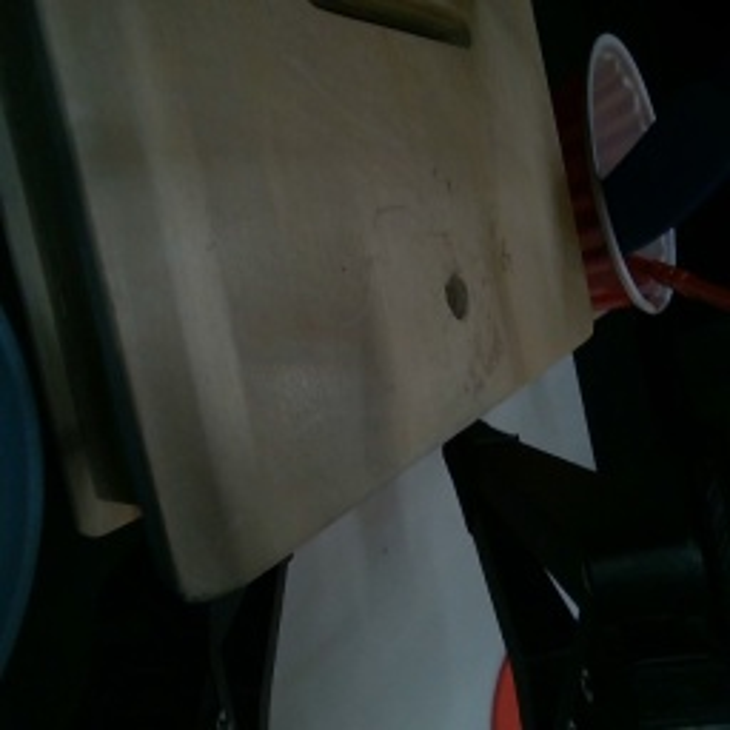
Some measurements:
Q1. Where along the depth axis is the surface at x=238, y=343, counting from the camera?
A1. approx. 7.4 cm

Q2. If you measured straight from the surface at x=149, y=269 to the surface at x=297, y=243 with a ruler, what would you get?
A2. approx. 2.8 cm

Q3. Under 10 cm from the camera, the surface at x=149, y=269?
A3. yep

Q4. Give an estimate of the distance between the surface at x=249, y=300 and the surface at x=238, y=343.
A4. approx. 0.6 cm

Q5. Tell me which of the surface at x=297, y=243 and the surface at x=144, y=332 is more distant from the lens.
A5. the surface at x=297, y=243

